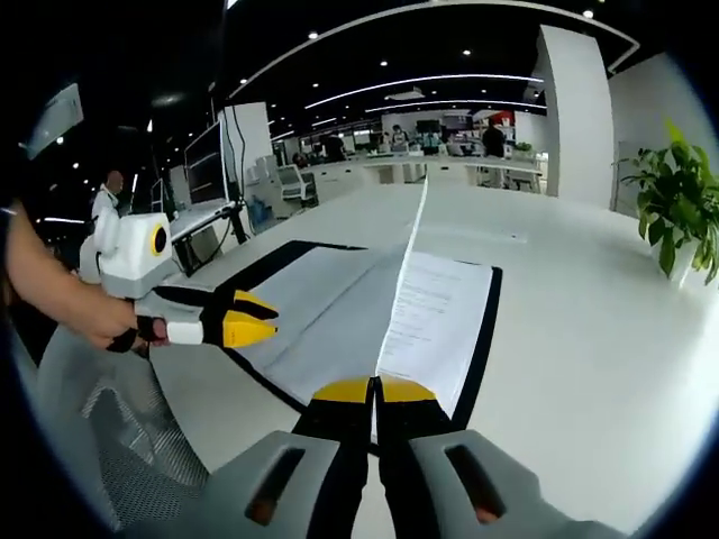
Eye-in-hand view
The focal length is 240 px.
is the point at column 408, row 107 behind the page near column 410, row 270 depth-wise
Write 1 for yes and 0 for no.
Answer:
1
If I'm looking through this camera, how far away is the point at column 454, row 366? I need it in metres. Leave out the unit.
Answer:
0.194
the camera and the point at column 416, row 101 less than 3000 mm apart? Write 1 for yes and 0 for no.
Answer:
0
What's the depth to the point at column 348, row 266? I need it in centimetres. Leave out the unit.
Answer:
40.1
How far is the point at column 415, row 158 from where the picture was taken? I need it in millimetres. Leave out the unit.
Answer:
2697
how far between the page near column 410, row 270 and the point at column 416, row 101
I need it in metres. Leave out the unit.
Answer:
6.638
